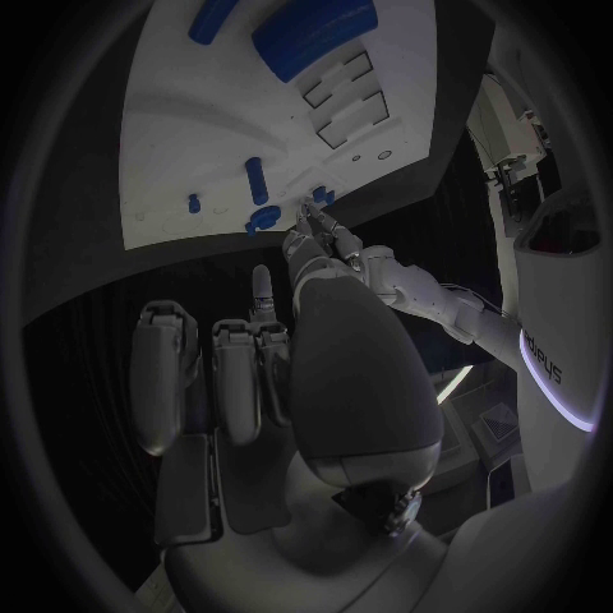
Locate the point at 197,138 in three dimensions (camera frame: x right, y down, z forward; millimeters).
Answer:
(-81, -103, 92)

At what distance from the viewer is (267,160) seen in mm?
153

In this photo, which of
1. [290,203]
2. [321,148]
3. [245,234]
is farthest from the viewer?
[245,234]

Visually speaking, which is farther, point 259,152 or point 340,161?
point 340,161

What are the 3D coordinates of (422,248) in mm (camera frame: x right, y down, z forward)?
(895, -347, 1079)

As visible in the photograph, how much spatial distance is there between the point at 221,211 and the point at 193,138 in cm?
14.8

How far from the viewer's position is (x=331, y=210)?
44.2 centimetres

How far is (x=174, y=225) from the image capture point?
0.202 metres

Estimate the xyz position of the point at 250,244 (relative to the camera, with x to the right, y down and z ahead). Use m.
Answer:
(-0.155, -0.148, 0.488)

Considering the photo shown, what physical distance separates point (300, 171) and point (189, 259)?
1.093ft

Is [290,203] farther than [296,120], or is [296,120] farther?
[290,203]

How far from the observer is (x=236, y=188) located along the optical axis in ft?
0.612

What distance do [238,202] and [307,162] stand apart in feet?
0.359

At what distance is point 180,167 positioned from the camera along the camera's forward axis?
0.356ft

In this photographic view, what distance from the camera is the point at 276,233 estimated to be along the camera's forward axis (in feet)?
1.569

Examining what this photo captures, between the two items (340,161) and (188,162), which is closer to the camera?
(188,162)

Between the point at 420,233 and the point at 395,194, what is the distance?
874 millimetres

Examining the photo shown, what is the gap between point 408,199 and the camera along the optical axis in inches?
21.07

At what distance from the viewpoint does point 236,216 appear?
27.3 cm

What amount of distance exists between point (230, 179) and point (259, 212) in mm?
128

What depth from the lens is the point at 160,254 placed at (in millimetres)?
263

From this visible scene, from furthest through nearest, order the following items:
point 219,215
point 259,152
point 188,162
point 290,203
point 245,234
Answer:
point 245,234 → point 290,203 → point 219,215 → point 259,152 → point 188,162

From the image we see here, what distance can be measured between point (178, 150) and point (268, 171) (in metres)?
0.118
